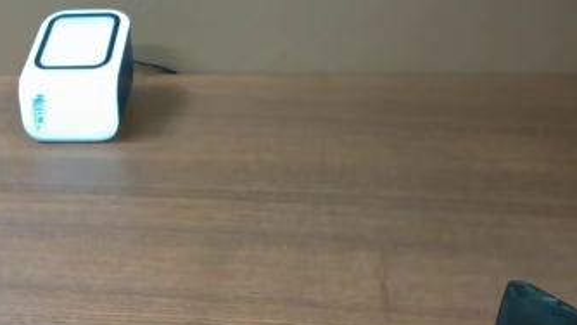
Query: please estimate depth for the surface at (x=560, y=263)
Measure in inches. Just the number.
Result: 15.1
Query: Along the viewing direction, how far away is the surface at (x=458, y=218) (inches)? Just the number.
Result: 16.6
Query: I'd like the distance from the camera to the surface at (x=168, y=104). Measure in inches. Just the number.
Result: 22.2
